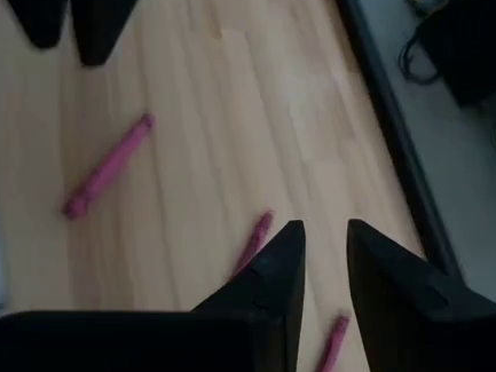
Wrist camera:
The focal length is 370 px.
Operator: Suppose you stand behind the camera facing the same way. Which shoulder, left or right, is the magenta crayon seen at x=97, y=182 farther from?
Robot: Right
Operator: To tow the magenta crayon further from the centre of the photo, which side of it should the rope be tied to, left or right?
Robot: Left
